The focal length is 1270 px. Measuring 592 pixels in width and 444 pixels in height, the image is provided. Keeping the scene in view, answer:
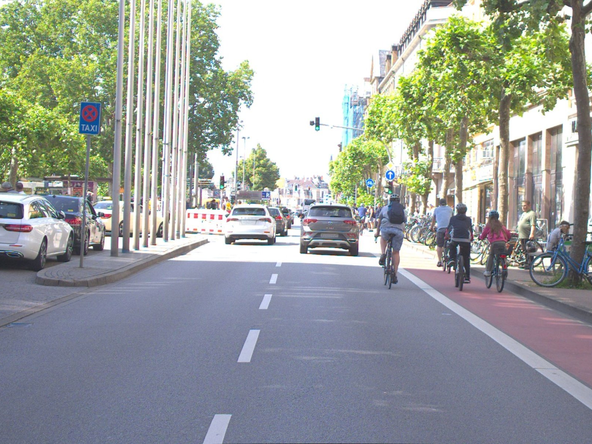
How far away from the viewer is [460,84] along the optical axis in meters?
35.3

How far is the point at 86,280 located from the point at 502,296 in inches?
299

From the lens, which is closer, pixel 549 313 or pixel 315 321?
pixel 315 321

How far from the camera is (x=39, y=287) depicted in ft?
71.2

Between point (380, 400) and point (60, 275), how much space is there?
46.2ft

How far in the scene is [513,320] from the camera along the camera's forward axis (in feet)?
59.4

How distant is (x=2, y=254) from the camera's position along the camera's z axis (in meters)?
24.6

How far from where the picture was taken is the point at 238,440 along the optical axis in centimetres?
828

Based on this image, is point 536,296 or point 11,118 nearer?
point 536,296

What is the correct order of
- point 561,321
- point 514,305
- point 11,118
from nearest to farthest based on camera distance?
point 561,321, point 514,305, point 11,118

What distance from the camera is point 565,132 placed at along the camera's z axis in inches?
1958

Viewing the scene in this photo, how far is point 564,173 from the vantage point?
164 feet

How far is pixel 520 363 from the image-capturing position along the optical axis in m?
13.0

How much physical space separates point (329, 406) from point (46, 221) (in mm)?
16400

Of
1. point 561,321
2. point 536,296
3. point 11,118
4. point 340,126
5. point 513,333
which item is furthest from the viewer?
point 340,126

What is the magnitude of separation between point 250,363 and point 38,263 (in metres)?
13.7

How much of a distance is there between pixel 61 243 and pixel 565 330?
12537mm

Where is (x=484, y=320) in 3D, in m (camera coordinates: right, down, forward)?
(2.67, 1.38, 17.86)

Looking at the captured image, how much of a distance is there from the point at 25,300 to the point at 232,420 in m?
10.5

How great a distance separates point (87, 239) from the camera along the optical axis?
3051 cm

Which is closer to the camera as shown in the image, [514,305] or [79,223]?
[514,305]

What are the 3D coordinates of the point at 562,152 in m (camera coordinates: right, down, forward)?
(10.54, -2.72, 49.99)

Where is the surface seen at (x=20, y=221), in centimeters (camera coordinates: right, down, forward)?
(-531, -2, 2448)
